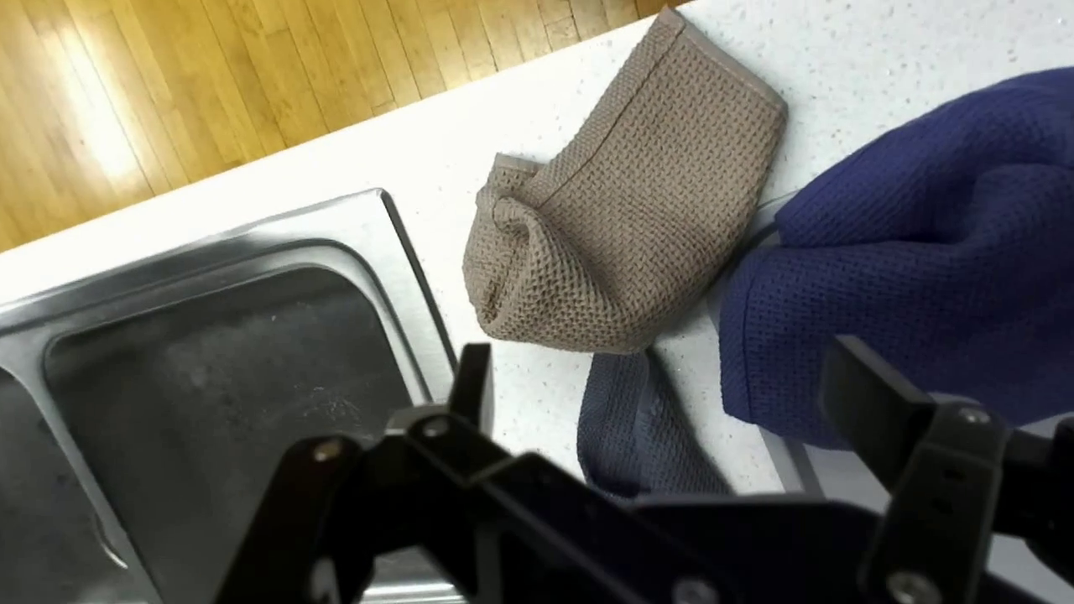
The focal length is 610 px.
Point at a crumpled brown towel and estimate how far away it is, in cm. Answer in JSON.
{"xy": [647, 202], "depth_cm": 34.7}
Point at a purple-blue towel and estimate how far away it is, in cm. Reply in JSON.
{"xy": [914, 251], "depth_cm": 27.1}
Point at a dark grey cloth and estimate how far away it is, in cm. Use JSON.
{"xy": [633, 428], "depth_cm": 39.9}
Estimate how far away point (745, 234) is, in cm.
34.6
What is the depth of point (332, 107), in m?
1.341
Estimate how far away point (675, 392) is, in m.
0.407
